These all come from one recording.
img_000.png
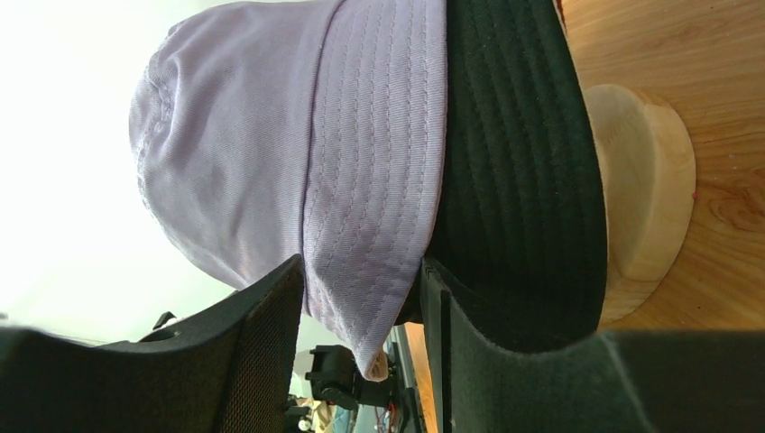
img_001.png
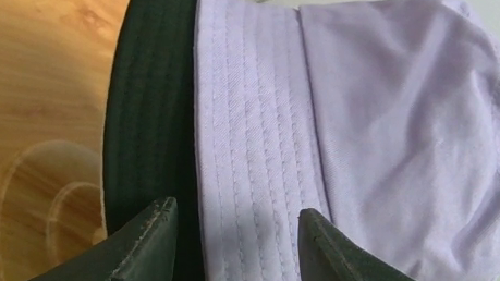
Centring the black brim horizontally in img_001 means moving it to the right.
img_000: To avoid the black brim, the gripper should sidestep left.
